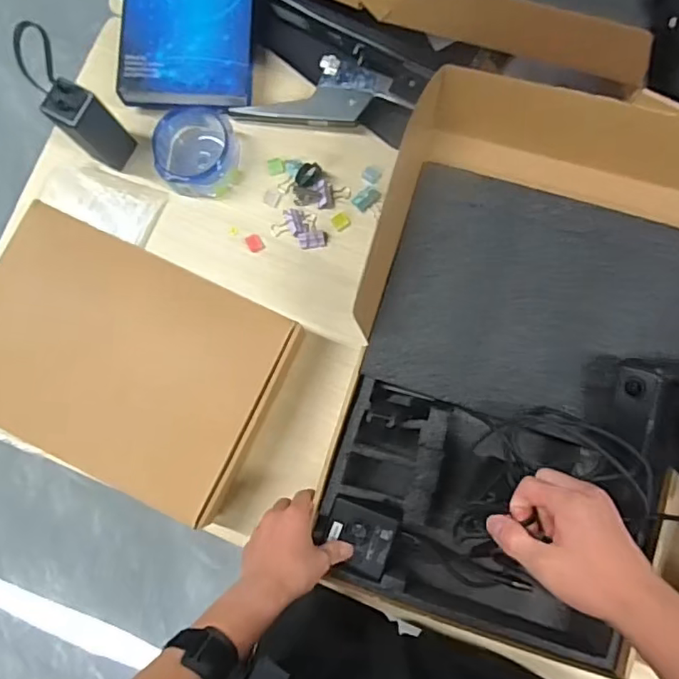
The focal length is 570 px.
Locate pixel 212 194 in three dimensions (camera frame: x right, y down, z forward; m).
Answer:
(-0.170, -0.194, 0.759)

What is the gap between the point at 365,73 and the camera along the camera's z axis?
0.731 m

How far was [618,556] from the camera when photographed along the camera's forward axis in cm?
40.6

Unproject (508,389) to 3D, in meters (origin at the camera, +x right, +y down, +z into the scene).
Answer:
(0.185, 0.055, 0.620)

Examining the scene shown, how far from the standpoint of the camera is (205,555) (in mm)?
1459

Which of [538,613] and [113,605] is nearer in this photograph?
[538,613]

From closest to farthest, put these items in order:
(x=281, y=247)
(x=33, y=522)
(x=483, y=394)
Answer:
(x=483, y=394) < (x=281, y=247) < (x=33, y=522)

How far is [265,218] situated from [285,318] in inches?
6.02

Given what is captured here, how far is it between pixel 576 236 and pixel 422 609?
43.1 cm

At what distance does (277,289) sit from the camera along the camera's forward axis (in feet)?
2.357

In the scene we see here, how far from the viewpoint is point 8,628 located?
1412mm

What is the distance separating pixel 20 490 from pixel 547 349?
4.398ft

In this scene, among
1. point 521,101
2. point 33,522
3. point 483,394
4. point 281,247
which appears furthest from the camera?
point 33,522

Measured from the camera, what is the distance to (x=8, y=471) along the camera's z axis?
4.996 ft

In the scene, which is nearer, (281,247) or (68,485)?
(281,247)

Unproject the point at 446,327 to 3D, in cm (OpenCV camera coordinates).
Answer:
(11.8, -1.4, 62.8)

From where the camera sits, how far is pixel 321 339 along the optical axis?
2.377 feet

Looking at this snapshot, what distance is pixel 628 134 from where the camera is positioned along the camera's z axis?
1.851ft

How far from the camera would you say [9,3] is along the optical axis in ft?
5.273

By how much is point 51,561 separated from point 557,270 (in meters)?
1.372

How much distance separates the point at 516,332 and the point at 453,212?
146mm

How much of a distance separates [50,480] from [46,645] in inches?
16.25
